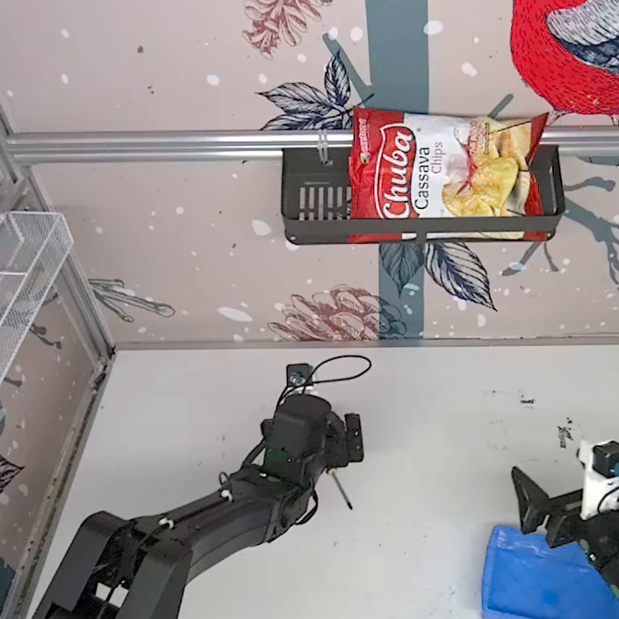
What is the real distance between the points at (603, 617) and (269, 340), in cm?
77.6
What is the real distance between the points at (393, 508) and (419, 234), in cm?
42.2
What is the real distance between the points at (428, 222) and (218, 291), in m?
0.473
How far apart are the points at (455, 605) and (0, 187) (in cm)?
91.0
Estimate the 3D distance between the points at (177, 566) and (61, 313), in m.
0.837
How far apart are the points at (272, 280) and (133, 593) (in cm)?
78.5
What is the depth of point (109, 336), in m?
1.253
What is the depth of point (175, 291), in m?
1.187
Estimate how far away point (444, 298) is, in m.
1.217
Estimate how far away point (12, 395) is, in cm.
100.0
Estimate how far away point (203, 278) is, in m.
1.165
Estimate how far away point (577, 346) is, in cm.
126.3
